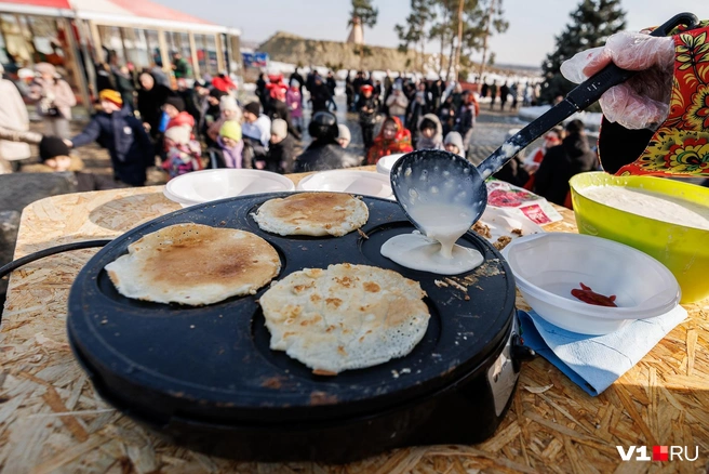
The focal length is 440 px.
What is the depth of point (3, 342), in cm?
33.4
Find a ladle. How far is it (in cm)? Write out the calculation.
Position in the image: (471, 180)
Edges: (402, 206), (698, 20)
Size in pixels = sqrt((698 - 402)^2 + (206 - 20)^2) = 350 px
Actual size ≈ 30.0 cm
Distance from the camera = focal length * actual size / size in pixels = 440 * 30.0 / 350 = 37.7 cm
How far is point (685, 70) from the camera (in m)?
0.34
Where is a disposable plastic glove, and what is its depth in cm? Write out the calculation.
Position in the image: (639, 88)
Edges: (587, 50), (668, 103)
Size in pixels = sqrt((668 - 587)^2 + (103 - 50)^2) = 97 px
Actual size ≈ 8.6 cm
Distance from the camera = focal length * actual size / size in pixels = 440 * 8.6 / 97 = 39.0 cm
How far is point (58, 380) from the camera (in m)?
0.31
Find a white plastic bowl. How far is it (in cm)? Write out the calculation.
Position in the image: (596, 272)
Edges: (503, 254), (678, 300)
Size in pixels = sqrt((678 - 503)^2 + (300 - 254)^2) = 181 px
Actual size ≈ 15.8 cm
Distance from the camera = focal length * actual size / size in pixels = 440 * 15.8 / 181 = 38.4 cm
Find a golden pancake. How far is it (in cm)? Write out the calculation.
Position in the image: (195, 265)
Edges: (106, 270), (279, 259)
Size in pixels = sqrt((279 - 106)^2 + (270 - 259)^2) = 173 px
Actual size ≈ 12.6 cm
Distance from the camera = focal length * actual size / size in pixels = 440 * 12.6 / 173 = 32.0 cm
